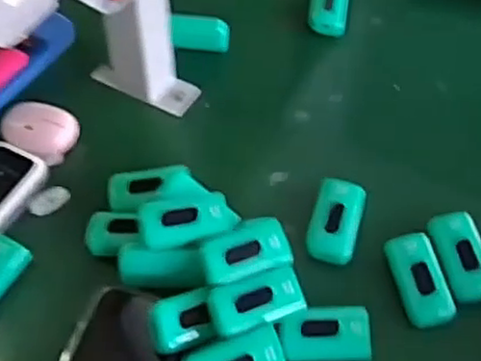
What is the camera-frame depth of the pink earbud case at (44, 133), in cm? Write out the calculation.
Edge pixels: (7, 110), (73, 147)
Real size across the view ≈ 6.9 cm
Size in pixels = √((73 − 7)² + (147 − 110)²) = 76 px
Focal length ≈ 660 px
Depth = focal length × real size / size in pixels = 660 × 6.9 / 76 = 59.9 cm
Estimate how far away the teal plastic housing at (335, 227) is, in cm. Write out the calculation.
Edge pixels: (345, 180), (325, 263)
Real size across the view ≈ 7.1 cm
Size in pixels = √((345 − 325)² + (263 − 180)²) = 85 px
Depth = focal length × real size / size in pixels = 660 × 7.1 / 85 = 55.1 cm
